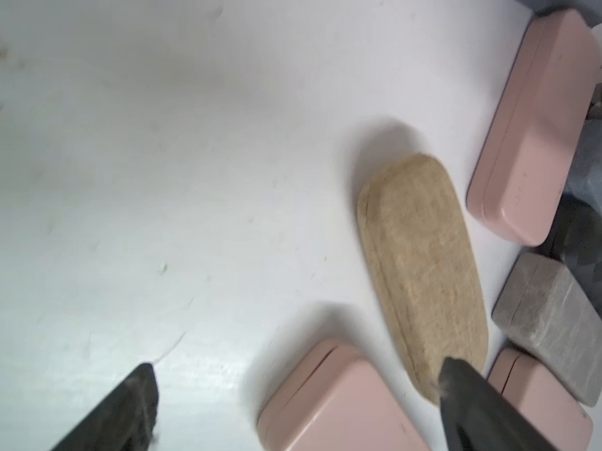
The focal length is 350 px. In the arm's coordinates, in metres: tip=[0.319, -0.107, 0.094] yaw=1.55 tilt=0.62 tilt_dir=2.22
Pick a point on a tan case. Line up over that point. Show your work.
Tan case: pixel (421, 273)
Going straight down, the gripper lands at: (218, 272)
Gap right in the picture ≈ 0.108 m
Gap up in the picture ≈ -0.011 m
Picture right, in the arm's axes = (cos(yaw), sin(yaw)) = (cos(1.55), sin(1.55)) = (0.021, 1.000)
Picture up, in the arm's axes = (-sin(yaw), cos(yaw)) = (-1.000, 0.021)
Move = gap right × picture right + gap up × picture up = 0.108 × (0.021, 1.000) + (-0.011) × (-1.000, 0.021) = (0.013, 0.108) m
Goal = tip + move = (0.319, -0.107) + (0.013, 0.108) = (0.332, 0.001) m
Length of the move = √(0.013² + 0.108²) = 0.109 m
Lined up before the move (within 0.02 m)? 0.109 ≥ 0.02, so no
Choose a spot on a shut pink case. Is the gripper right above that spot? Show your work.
Shut pink case: pixel (352, 423)
Going straight down, the gripper lands at: (218, 272)
Gap right in the picture ≈ 0.062 m
Gap up in the picture ≈ -0.080 m
Picture right, in the arm's axes = (cos(yaw), sin(yaw)) = (cos(1.55), sin(1.55)) = (0.021, 1.000)
Picture up, in the arm's axes = (-sin(yaw), cos(yaw)) = (-1.000, 0.021)
Move = gap right × picture right + gap up × picture up = 0.062 × (0.021, 1.000) + (-0.080) × (-1.000, 0.021) = (0.081, 0.060) m
Goal = tip + move = (0.319, -0.107) + (0.081, 0.060) = (0.400, -0.047) m
Length of the move = √(0.081² + 0.060²) = 0.101 m
Lined up (within 0.02 m)? 0.101 ≥ 0.02, so no
